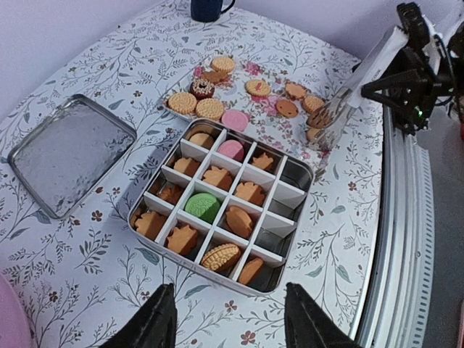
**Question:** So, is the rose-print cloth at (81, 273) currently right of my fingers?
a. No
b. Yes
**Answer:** a. No

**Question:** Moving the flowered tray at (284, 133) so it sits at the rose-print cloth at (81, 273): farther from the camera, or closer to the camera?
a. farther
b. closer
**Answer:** b. closer

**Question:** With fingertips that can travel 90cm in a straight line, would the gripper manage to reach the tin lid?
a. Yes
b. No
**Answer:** a. Yes

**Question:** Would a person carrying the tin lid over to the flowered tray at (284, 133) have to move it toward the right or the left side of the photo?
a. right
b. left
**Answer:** a. right

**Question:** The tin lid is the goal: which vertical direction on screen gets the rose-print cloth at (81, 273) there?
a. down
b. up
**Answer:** b. up

